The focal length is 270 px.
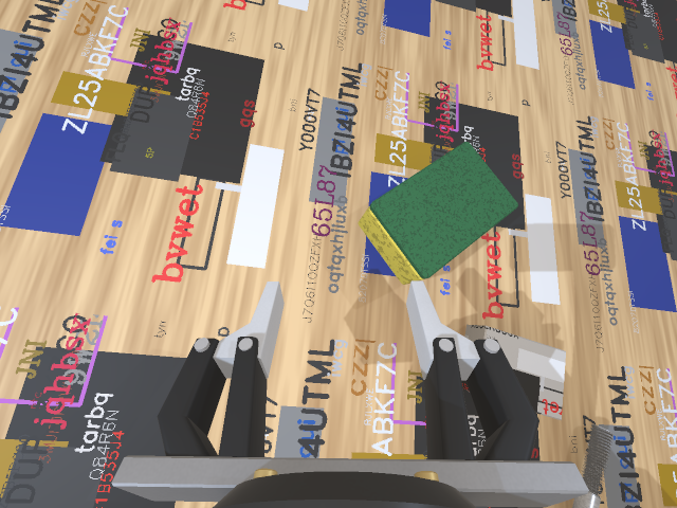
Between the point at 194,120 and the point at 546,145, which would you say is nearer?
the point at 194,120

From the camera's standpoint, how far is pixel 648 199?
0.259 m

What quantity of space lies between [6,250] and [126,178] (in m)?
0.078

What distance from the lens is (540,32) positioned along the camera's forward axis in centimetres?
28.6

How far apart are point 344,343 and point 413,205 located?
0.102 metres

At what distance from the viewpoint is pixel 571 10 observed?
0.302 metres

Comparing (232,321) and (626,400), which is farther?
(626,400)

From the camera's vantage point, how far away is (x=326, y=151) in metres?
0.216

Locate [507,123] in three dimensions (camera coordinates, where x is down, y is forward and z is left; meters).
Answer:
(-0.120, 0.252, -0.155)

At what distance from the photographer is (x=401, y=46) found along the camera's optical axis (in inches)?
9.91

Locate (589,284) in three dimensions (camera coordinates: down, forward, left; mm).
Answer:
(25, 228, -210)

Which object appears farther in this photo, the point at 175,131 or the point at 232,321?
the point at 175,131

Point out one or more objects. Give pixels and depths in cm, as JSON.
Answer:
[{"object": "box", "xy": [530, 367], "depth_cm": 18.0}, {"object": "bolt", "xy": [595, 467], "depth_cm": 18.2}, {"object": "sponge", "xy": [436, 214], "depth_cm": 17.5}]

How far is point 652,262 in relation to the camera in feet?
0.799

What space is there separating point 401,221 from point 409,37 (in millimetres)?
203

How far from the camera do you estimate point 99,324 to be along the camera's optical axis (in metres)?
0.166

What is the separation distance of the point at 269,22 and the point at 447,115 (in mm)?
174

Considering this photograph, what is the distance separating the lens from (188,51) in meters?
0.215
